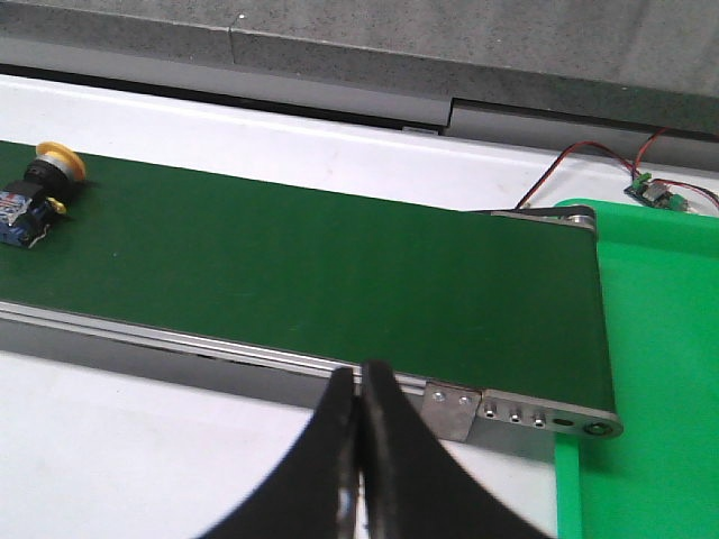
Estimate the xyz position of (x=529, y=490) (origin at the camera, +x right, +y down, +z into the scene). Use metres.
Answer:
(0.111, 0.149, 0.355)

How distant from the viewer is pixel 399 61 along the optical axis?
529 millimetres

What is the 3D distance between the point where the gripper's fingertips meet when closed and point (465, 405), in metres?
0.24

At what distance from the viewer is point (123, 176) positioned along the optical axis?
0.43m

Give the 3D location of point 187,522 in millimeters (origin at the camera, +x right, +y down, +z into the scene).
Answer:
(-102, 160, 336)

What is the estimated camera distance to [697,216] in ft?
1.58

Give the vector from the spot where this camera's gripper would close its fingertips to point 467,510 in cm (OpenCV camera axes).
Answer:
(1.0, -0.3, -5.2)

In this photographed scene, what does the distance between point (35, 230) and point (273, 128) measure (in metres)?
0.27

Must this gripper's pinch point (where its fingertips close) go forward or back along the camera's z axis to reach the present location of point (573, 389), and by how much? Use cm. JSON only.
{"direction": "forward", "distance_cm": 21.0}

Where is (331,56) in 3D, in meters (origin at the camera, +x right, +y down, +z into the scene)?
(-0.023, -0.194, 0.538)

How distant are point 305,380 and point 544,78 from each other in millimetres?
356

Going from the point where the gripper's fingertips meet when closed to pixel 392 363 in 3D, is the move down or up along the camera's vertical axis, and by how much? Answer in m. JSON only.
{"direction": "down", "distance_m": 0.033}

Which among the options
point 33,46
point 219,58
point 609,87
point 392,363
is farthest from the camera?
point 33,46

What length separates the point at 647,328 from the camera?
43.7 centimetres

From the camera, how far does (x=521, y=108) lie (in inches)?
22.19

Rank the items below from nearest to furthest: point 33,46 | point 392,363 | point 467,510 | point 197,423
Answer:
point 467,510, point 392,363, point 197,423, point 33,46

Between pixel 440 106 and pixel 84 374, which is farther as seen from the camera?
pixel 440 106

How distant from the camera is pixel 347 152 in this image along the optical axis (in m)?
0.57

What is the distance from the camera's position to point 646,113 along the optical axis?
0.52 m

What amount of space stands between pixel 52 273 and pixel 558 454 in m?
0.34

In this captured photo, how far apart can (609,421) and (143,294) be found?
0.963 ft

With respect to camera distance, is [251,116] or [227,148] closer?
[227,148]

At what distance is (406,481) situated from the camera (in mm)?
71

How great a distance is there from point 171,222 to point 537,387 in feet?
0.90

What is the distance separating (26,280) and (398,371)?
0.820ft

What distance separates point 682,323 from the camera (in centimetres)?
44.0

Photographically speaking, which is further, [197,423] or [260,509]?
[197,423]
